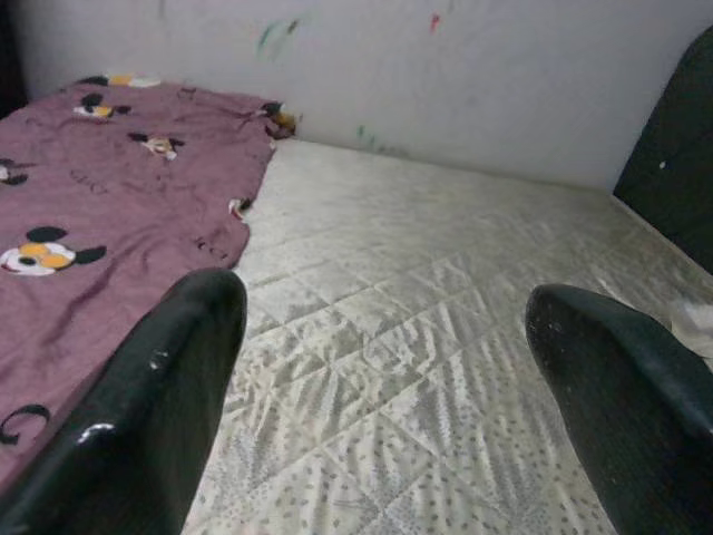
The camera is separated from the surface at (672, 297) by 983 millimetres.
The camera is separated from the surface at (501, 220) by 1160 millimetres.
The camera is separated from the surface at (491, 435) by 576 millimetres.
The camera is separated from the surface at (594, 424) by 77 millimetres.
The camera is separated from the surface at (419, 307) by 780 millimetres.
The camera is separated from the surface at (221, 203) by 904 millimetres.
